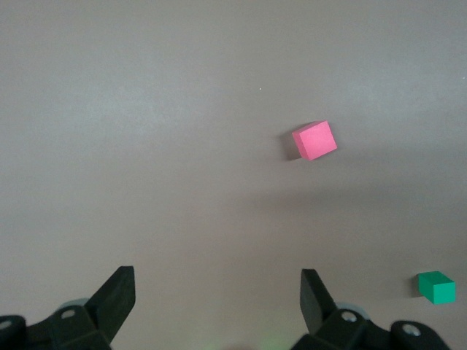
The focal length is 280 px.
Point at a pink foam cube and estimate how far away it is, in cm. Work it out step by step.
Location: (314, 138)
Edges: (308, 124), (321, 155)
Span in the image = √((321 - 308)² + (155 - 124)²) = 34 px
Physical span ≈ 6.6 cm
Depth = focal length · physical span / span in the image = 280 · 6.6 / 34 = 54.4 cm
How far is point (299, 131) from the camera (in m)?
0.564
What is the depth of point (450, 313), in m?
0.694
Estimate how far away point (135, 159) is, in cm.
60.2
